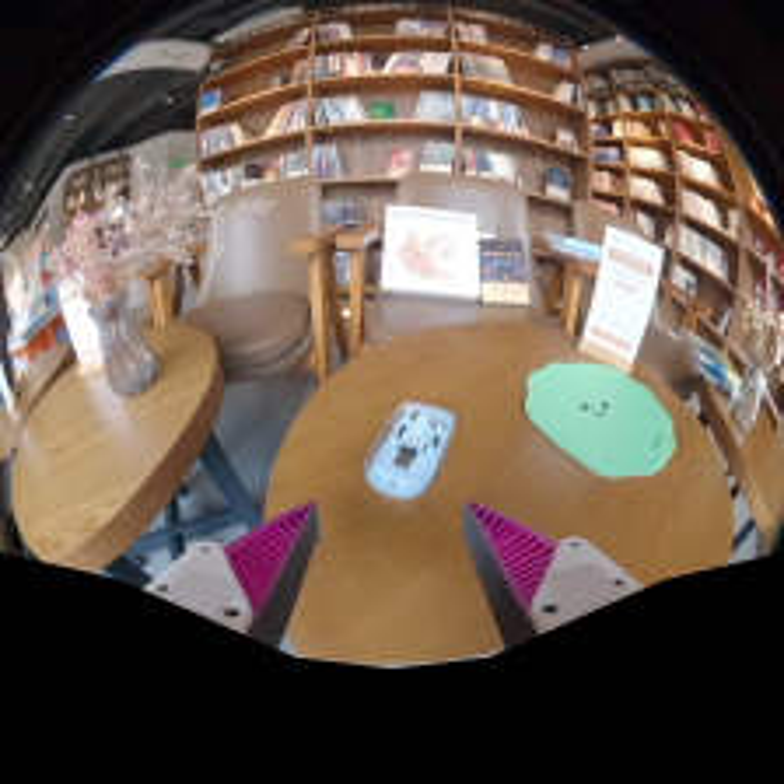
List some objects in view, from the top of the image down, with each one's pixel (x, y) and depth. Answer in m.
1. book: [435, 155]; 1.371 m
2. book: [400, 162]; 1.580 m
3. book: [554, 176]; 1.420 m
4. brown leather chair: [498, 208]; 0.853 m
5. framed picture: [432, 253]; 0.859 m
6. book: [502, 260]; 0.846 m
7. white sign stand: [631, 267]; 0.323 m
8. brown leather chair: [264, 295]; 0.910 m
9. green mouse pad: [600, 414]; 0.315 m

